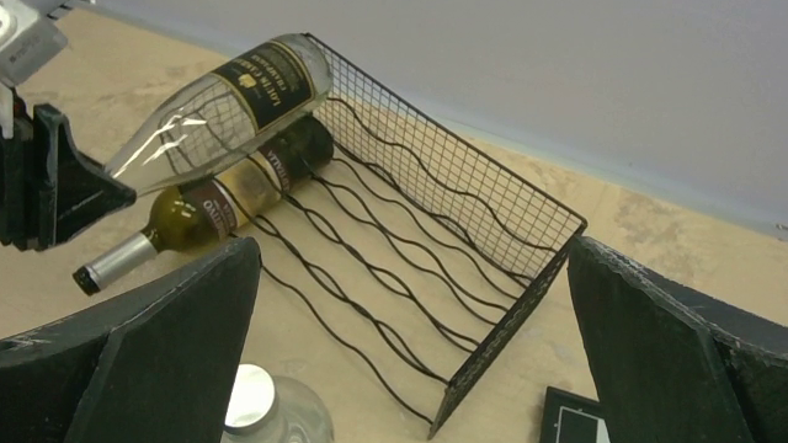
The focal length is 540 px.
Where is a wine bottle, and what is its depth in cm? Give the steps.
Pixel: (197, 215)
Edge pixels: (74, 277), (332, 141)
Size in pixels = sqrt((332 - 74)**2 + (277 - 141)**2) = 292 px
True size ~ 29.1 cm
Depth = focal length * true size / size in pixels = 540 * 29.1 / 292 = 53.8 cm
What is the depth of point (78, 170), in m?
0.37
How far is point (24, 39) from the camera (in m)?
0.29
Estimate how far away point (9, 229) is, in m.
0.34
